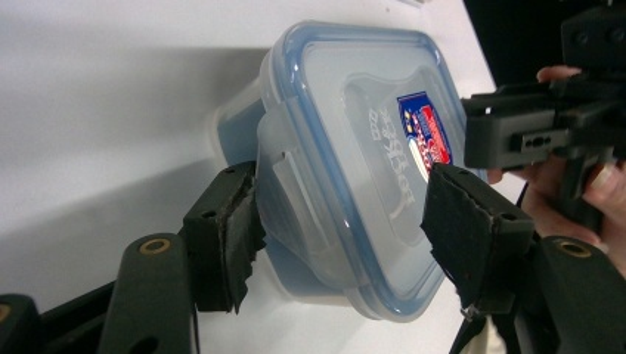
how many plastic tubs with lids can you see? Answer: there's just one.
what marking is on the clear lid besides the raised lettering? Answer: a blue and red sticker
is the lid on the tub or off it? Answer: the lid is on the tub.
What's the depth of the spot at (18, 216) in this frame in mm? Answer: about 76 mm
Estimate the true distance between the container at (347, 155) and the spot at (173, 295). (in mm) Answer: about 52 mm
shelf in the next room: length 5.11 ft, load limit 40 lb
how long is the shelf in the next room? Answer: 5.11 ft
